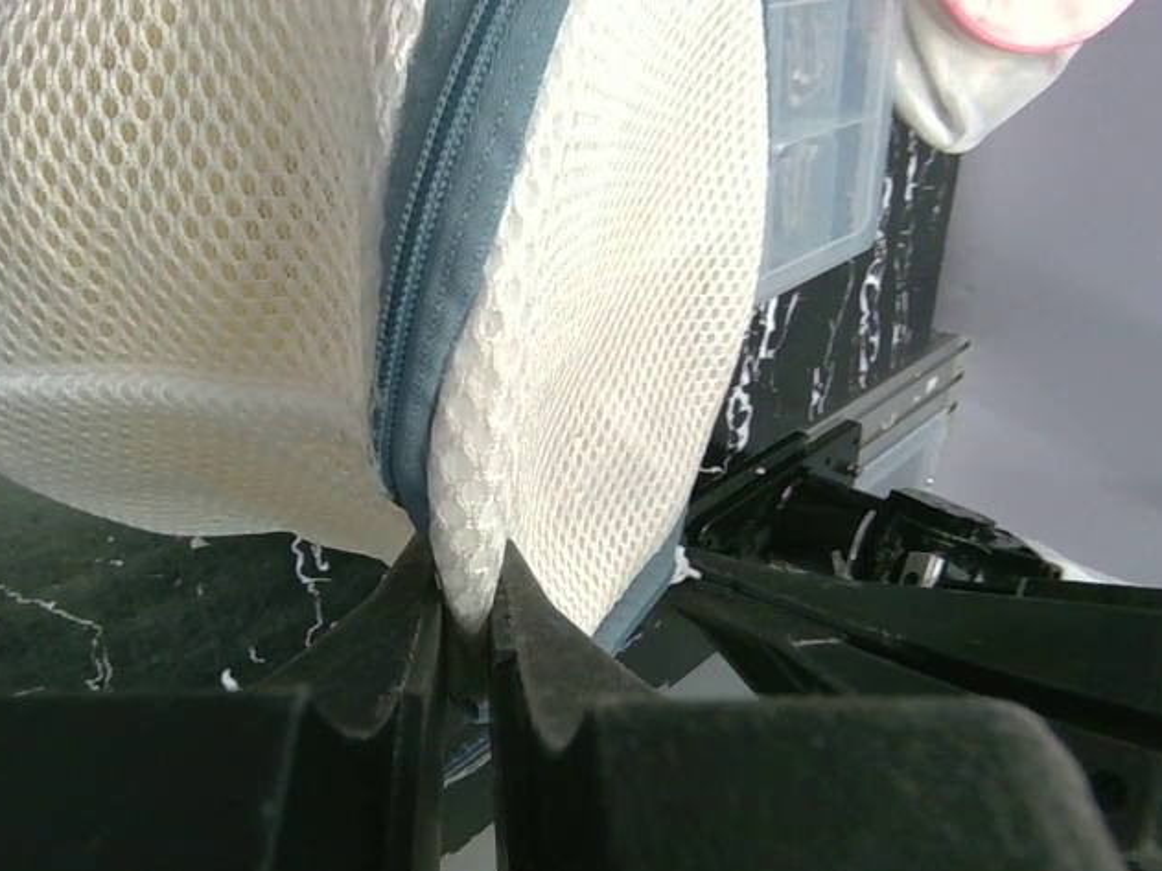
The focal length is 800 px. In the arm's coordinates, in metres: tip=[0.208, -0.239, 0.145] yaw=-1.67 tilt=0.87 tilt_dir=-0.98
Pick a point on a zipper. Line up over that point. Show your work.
Zipper: at (420, 188)
Spot straight below the gripper: (180, 392)
Gap right in the picture ~ -0.020 m, after correcting for the viewing angle (in raw pixels, the point is right of the landing spot)
Gap up in the picture ~ 0.064 m
Picture right, in the arm's axes = (cos(yaw), sin(yaw)) = (cos(-1.67), sin(-1.67)) = (-0.099, -0.995)
Picture up, in the arm's axes = (-sin(yaw), cos(yaw)) = (0.995, -0.099)
Move = gap right * picture right + gap up * picture up = -0.020 * (-0.099, -0.995) + 0.064 * (0.995, -0.099) = (0.066, 0.014) m
Goal = tip + move = (0.208, -0.239) + (0.066, 0.014) = (0.274, -0.225) m
Length of the move = sqrt(0.066**2 + 0.014**2) = 0.067 m
Lined up before moving (within 0.02 m)? 0.067 >= 0.02, so no
